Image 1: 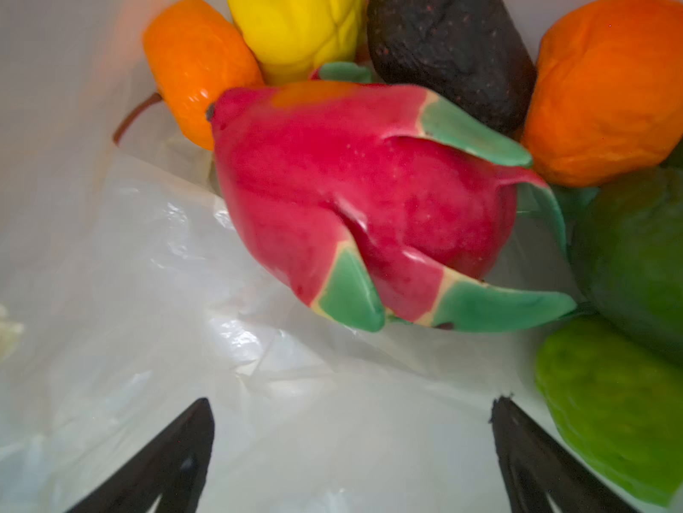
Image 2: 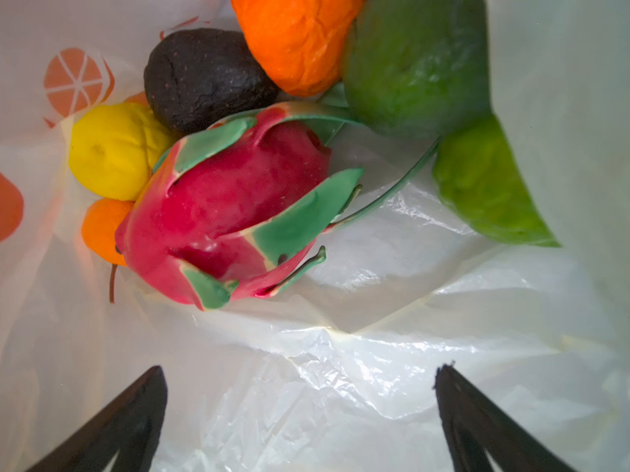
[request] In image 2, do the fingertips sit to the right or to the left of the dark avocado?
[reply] right
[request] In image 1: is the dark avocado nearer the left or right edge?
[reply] right
